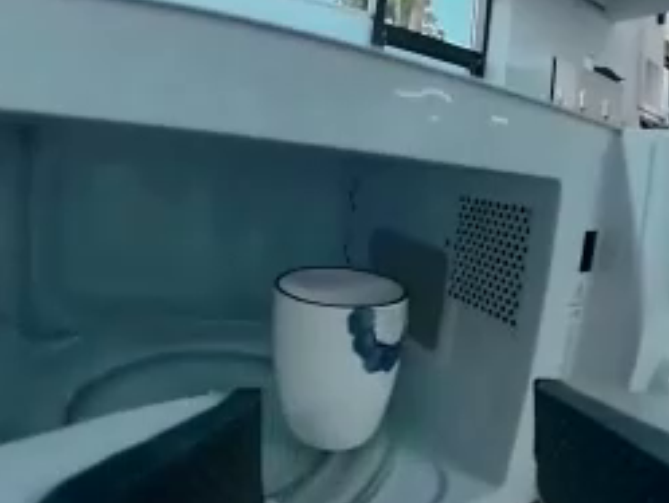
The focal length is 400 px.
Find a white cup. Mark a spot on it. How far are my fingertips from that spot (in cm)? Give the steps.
Where the fingertips would meet: pixel (411, 385), depth ≈ 11.0 cm
White cup: pixel (334, 356), depth ≈ 19.4 cm
Forward = object depth - fingertip depth = 19.4 - 11.0 = 8.4 cm
Right of the fingertips ≈ -3.2 cm
Down from the fingertips ≈ 2.5 cm
Total distance = sqrt(forward^2 + right^2 + down^2) = sqrt(8.4^2 + (-3.2)^2 + 2.5^2) = 9.3 cm
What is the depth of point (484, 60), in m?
2.92
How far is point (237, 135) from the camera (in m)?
0.11
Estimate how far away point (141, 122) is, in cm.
9.5
